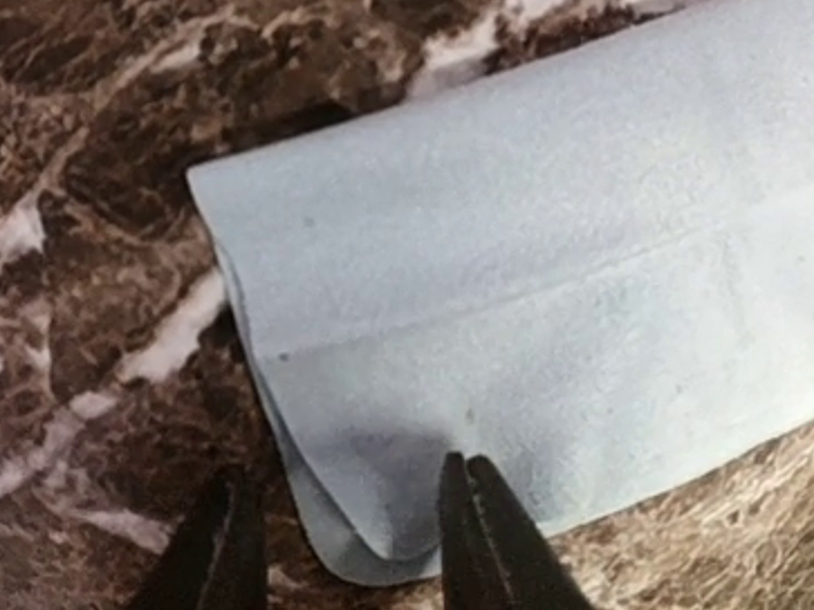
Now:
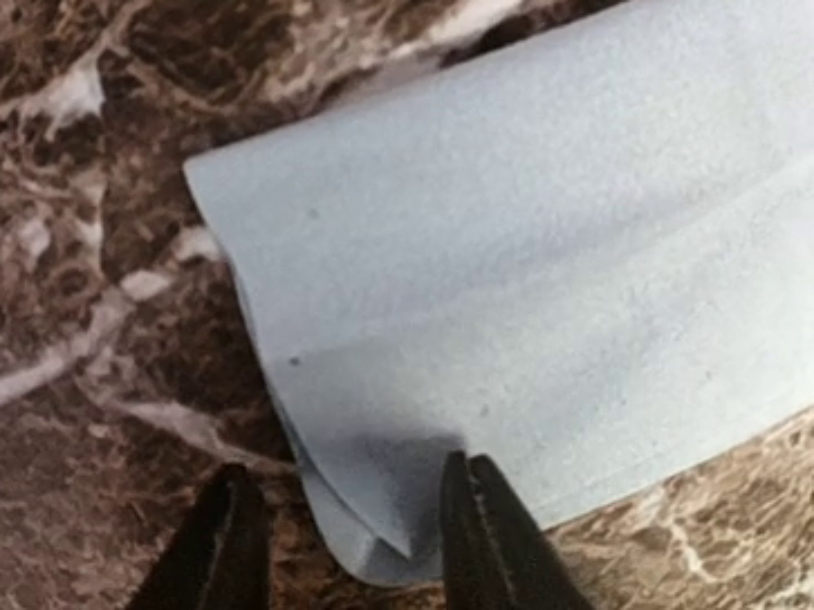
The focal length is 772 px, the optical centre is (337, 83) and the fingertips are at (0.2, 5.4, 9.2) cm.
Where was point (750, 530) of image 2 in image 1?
[696, 605]
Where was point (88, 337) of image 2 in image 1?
[43, 452]
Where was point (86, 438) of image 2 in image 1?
[47, 543]
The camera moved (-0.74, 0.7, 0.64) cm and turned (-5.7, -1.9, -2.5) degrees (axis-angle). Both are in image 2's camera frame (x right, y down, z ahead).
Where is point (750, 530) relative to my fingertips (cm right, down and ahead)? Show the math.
Match in image 1: (696, 605)
Lens distortion: too large to triangulate
Depth by eye ≈ 9.7 cm
Right of the camera ≈ 6.6 cm
Down from the camera ≈ 7.1 cm
Offset = (right, down, depth) - fingertips = (6.6, 7.1, 9.7) - (0.2, 5.4, 9.2) = (6.4, 1.7, 0.5) cm
If I closed now, would that point be between the fingertips? no
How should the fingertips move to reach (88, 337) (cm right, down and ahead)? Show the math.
Match in image 1: (43, 452)
Lens distortion: too large to triangulate
Depth by eye ≈ 9.3 cm
Right of the camera ≈ -3.2 cm
Down from the camera ≈ 3.3 cm
Offset = (right, down, depth) - fingertips = (-3.2, 3.3, 9.3) - (0.2, 5.4, 9.2) = (-3.4, -2.1, 0.1) cm
If I closed now, would that point be between the fingertips? no
